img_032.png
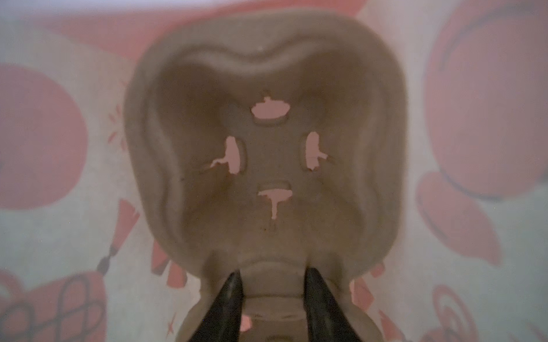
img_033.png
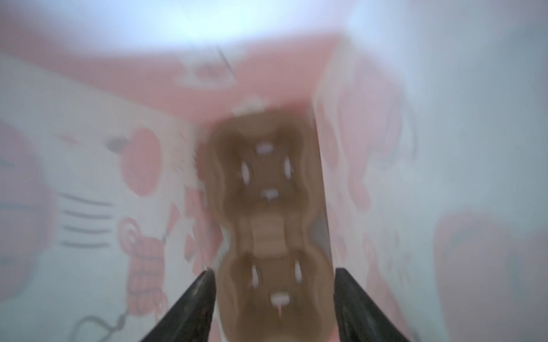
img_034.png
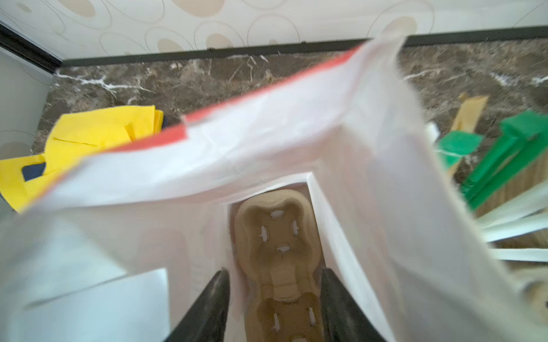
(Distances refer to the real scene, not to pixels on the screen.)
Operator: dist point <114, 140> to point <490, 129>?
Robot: 54.9cm
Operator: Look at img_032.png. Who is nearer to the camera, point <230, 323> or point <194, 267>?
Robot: point <230, 323>
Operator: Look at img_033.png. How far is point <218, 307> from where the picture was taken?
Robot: 17.9cm
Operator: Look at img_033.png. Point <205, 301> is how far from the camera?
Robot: 8.4cm
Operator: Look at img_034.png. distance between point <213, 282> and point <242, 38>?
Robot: 41.9cm
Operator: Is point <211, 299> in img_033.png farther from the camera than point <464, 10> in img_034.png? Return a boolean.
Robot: false
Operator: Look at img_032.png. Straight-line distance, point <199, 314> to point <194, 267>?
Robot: 2.1cm
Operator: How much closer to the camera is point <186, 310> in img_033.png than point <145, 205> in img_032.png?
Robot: 4.1cm
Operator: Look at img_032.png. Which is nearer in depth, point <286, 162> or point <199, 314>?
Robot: point <199, 314>
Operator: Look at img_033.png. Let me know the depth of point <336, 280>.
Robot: 9.1cm
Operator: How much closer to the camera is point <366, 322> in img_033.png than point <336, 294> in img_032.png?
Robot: 2.4cm
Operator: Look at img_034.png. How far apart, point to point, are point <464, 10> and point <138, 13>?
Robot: 54.7cm
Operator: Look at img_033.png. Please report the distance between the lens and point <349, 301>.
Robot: 7.7cm
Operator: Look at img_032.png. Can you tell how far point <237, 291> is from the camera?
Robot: 8.1cm
